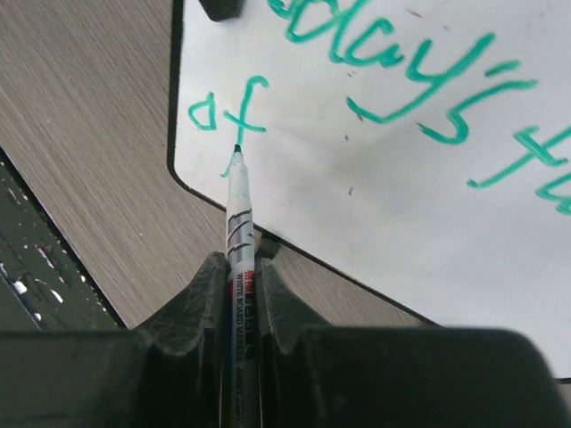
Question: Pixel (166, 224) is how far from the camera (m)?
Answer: 0.298 m.

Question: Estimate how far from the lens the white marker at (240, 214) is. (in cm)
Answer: 14.3 cm.

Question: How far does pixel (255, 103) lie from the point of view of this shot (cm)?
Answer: 18.4 cm.

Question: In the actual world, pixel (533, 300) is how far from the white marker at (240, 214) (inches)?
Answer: 6.6 in.

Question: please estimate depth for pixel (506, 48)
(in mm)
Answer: 125 mm.

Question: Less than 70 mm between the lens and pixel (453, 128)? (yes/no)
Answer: No.

